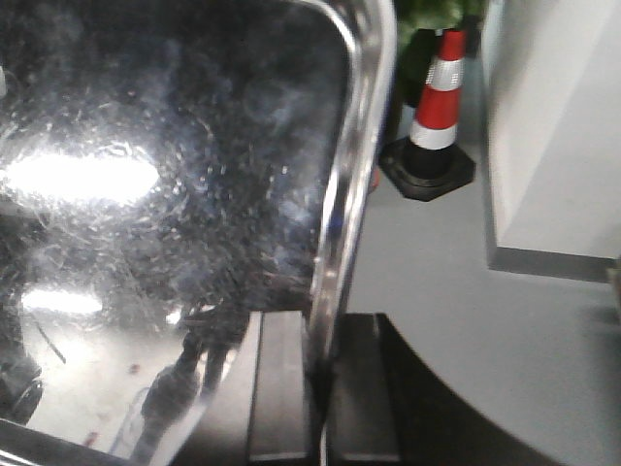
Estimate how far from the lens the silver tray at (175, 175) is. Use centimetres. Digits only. 17
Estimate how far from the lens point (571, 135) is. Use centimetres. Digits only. 96
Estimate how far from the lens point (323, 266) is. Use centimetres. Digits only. 15
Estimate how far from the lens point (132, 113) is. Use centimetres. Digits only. 17
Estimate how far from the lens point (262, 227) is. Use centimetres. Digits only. 17
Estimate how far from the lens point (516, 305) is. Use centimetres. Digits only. 126
